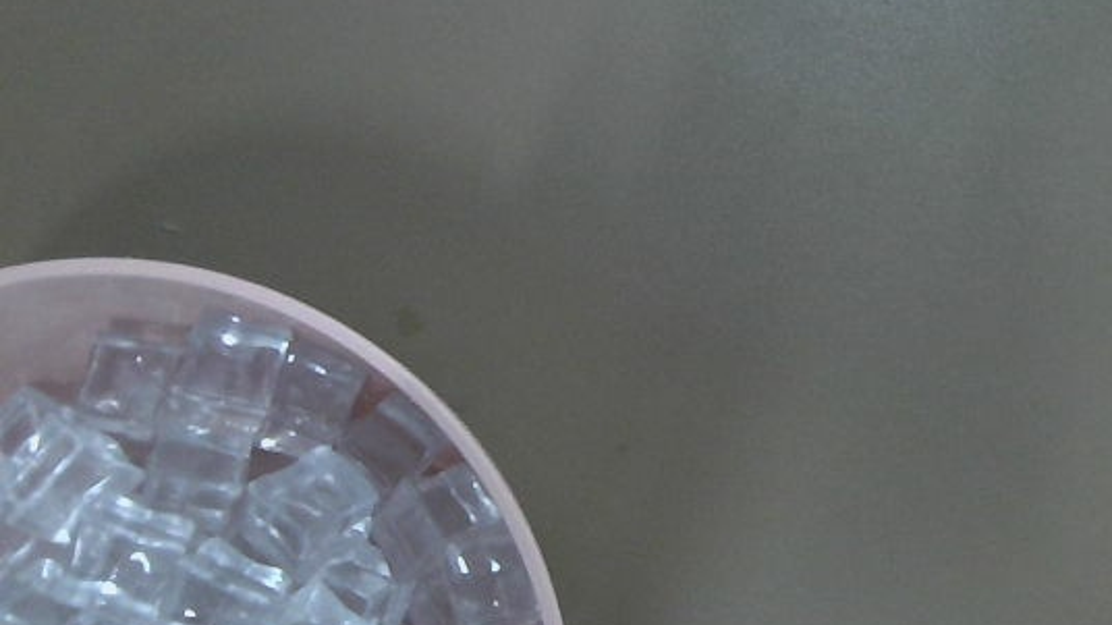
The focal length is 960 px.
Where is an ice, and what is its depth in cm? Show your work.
Position in the image: (320, 383)
Endpoints: (277, 392), (346, 419)
Span in pixels = √((346 - 277)² + (419 - 392)²) = 74 px
Actual span ≈ 1.8 cm
Depth = focal length · actual span / span in pixels = 960 · 1.8 / 74 = 23.4 cm
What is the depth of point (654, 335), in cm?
29.8
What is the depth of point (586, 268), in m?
0.299
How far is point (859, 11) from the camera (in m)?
0.304
